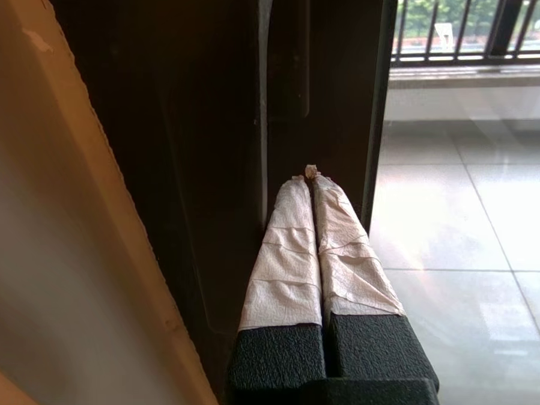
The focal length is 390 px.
In the real scene, the spot at (535, 222) and the spot at (450, 41) are separated by 0.84 m, point to point.
The distance between the camera and the spot at (450, 41) comes out to 1.68 m.
The spot at (424, 17) sits 1.65 m from the camera.
Comparing the spot at (429, 36) and the spot at (535, 222), the more distant object is the spot at (429, 36).
